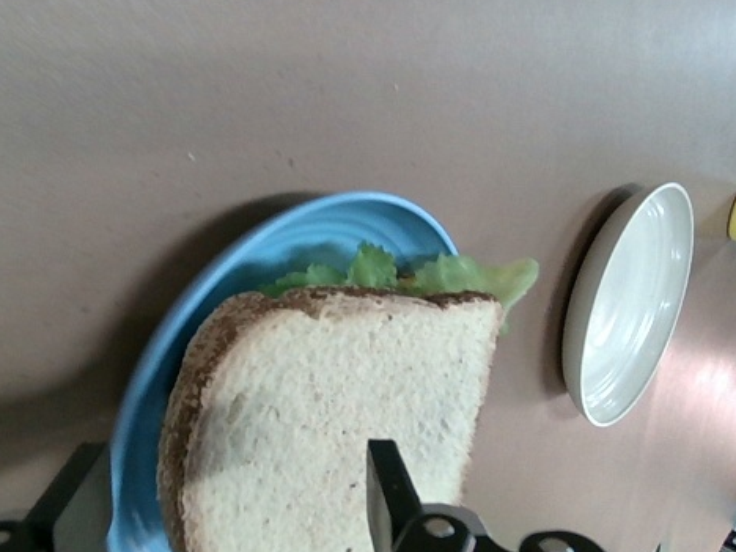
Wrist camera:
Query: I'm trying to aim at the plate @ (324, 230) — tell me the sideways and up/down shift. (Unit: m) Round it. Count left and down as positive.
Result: -0.03, -0.06
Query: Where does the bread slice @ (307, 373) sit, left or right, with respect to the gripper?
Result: right
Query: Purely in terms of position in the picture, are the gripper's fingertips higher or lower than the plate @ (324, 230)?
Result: lower
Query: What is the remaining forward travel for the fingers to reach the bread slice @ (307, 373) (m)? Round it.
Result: 0.04
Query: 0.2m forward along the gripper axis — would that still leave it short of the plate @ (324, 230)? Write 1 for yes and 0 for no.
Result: 0
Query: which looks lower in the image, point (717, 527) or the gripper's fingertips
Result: point (717, 527)
